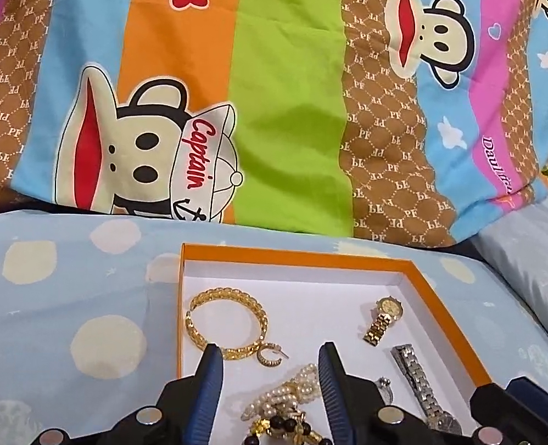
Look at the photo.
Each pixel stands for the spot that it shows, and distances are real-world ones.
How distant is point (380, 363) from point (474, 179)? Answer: Roughly 0.381 meters.
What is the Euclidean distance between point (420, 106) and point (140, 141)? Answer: Roughly 0.402 meters.
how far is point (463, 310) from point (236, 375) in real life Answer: Roughly 0.247 meters.
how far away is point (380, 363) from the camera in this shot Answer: Roughly 0.223 meters.
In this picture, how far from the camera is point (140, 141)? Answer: Roughly 0.332 meters.
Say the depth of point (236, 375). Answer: Roughly 0.191 meters.
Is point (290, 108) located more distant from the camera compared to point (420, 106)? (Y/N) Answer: N.
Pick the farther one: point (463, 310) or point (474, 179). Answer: Point (474, 179).
